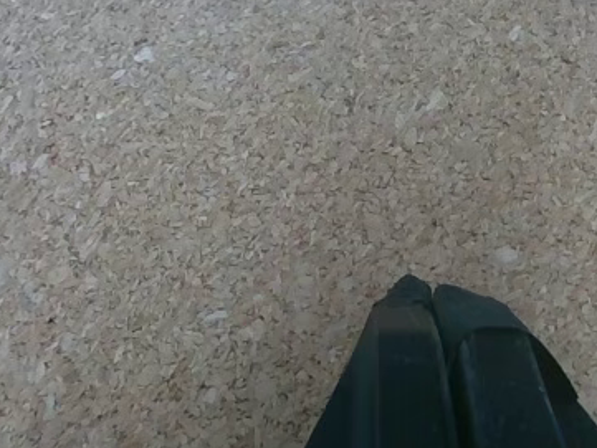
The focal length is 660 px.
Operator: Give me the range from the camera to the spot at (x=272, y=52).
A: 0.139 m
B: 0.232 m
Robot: A
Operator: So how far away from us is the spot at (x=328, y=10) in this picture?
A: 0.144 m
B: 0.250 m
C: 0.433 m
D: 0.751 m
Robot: A
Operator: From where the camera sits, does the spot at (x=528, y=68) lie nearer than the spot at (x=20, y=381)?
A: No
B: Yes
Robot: A
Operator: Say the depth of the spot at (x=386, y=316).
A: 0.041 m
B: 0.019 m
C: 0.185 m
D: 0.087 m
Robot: D
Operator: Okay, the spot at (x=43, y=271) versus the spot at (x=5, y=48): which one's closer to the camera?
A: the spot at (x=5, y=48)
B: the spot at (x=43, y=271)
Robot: B
